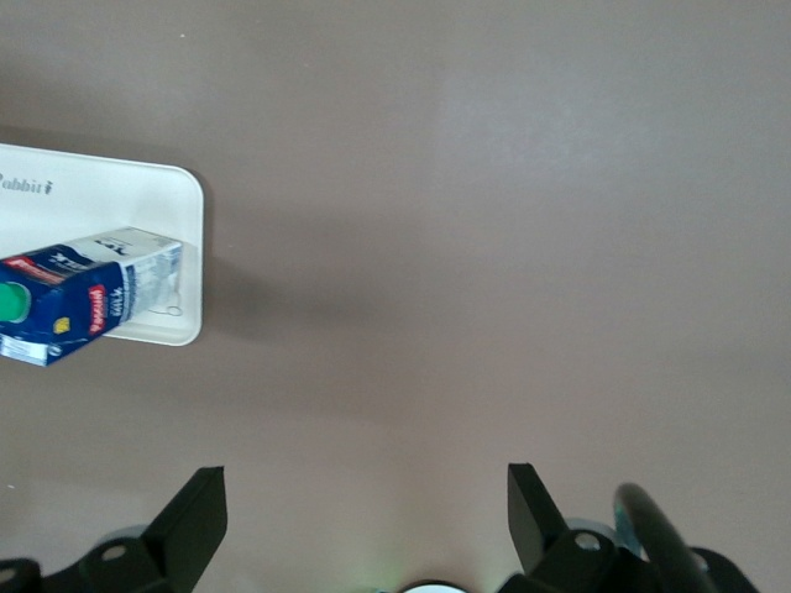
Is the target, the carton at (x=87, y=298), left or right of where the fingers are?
left
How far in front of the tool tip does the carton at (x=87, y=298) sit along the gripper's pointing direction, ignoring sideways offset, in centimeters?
26.9
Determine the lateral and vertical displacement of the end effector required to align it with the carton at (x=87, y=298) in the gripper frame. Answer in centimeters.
26.6 to the left; 2.9 up
